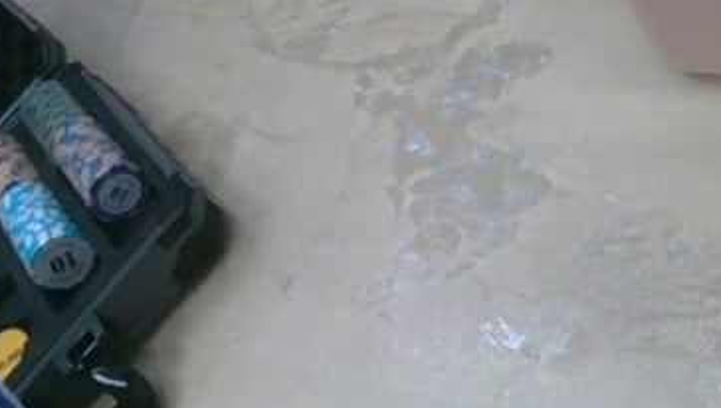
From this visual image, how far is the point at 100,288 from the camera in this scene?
0.493m

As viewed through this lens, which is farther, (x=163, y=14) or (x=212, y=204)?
(x=163, y=14)

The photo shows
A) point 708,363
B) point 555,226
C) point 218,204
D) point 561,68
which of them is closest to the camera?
point 708,363

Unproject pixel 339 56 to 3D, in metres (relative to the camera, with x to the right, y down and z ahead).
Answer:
(-0.013, -0.095, 0.564)

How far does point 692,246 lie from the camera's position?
1.258 ft

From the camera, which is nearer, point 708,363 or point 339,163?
point 708,363

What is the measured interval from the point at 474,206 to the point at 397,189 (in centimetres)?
5.2

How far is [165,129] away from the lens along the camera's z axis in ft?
2.041

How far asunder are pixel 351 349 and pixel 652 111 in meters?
0.195

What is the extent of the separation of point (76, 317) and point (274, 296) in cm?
11.3

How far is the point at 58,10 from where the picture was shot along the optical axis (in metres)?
0.785

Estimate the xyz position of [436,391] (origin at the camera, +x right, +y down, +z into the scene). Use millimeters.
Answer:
(37, 91, 414)

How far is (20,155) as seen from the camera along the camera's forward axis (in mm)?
589

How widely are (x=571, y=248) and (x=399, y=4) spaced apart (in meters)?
0.221

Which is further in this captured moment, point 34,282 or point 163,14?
point 163,14

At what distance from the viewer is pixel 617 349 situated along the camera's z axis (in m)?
0.378

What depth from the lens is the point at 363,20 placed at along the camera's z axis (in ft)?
1.862

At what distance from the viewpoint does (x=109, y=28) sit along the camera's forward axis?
0.725 meters

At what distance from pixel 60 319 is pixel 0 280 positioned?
7.5 cm

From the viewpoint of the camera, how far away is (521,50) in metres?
0.489

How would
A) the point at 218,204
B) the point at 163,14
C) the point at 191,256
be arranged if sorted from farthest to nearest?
the point at 163,14 → the point at 218,204 → the point at 191,256

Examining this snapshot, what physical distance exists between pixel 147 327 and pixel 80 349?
5.0 centimetres

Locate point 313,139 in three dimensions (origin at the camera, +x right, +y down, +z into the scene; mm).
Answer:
(-29, -39, 539)
